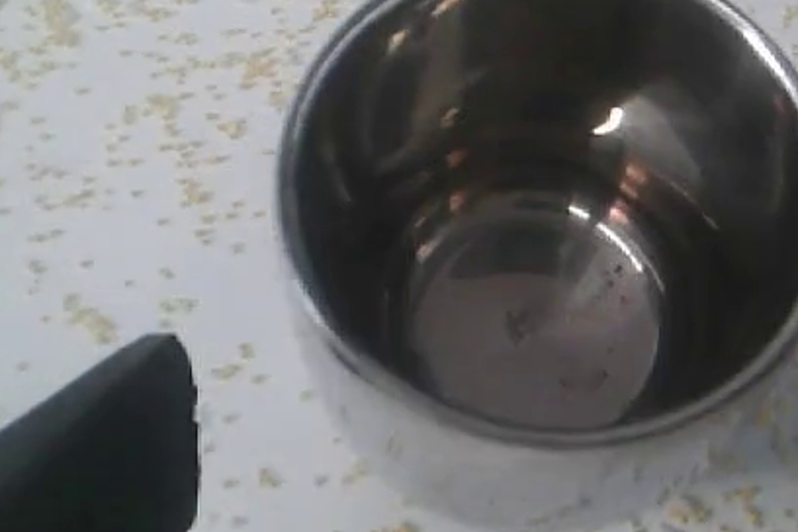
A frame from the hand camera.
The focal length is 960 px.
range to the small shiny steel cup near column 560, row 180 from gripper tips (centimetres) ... 6.6
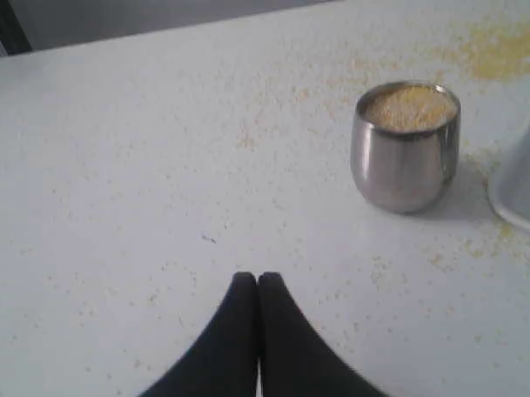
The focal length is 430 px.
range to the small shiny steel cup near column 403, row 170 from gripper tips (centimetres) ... 19.9
